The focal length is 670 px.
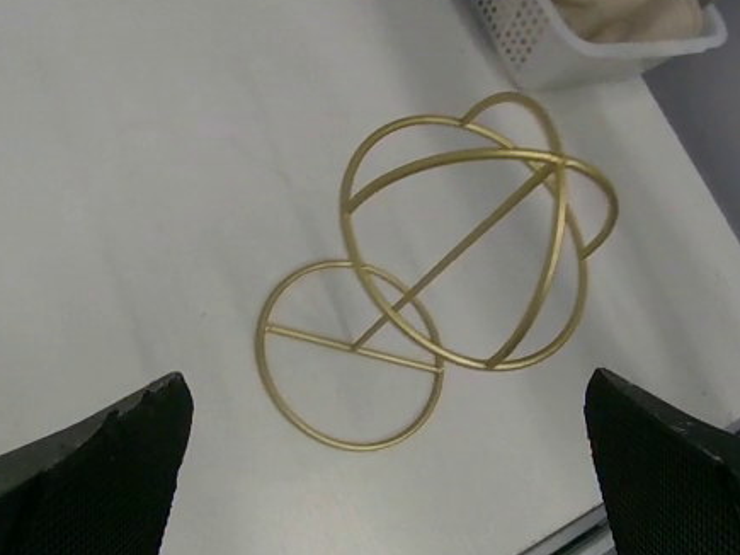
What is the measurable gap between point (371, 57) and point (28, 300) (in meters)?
0.366

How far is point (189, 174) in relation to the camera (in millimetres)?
490

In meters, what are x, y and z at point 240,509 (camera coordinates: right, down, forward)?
(-0.079, 0.143, 0.404)

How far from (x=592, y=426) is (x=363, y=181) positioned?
16.89 inches

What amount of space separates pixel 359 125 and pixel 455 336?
0.654 ft

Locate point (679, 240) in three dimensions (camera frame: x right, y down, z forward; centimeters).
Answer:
(32.6, -3.8, 68.8)

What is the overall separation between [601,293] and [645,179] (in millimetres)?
176

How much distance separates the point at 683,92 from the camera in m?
0.823

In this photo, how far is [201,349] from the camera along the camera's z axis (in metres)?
0.438

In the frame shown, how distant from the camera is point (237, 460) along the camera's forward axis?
1.365ft

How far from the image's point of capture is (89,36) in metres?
0.507

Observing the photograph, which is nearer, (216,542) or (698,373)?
(216,542)

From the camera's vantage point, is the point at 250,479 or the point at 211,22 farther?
the point at 211,22

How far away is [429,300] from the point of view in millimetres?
528

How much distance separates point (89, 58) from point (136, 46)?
0.124ft

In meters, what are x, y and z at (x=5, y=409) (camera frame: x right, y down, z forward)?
(-0.206, 0.075, 0.378)

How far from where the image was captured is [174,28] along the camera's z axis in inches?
21.33

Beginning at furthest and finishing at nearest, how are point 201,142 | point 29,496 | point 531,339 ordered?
point 531,339
point 201,142
point 29,496

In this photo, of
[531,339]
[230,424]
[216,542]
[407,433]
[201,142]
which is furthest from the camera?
[531,339]

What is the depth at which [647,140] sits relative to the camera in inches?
29.11

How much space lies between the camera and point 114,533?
0.354ft

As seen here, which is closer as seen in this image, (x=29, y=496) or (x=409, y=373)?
(x=29, y=496)

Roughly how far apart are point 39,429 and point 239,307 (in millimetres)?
143
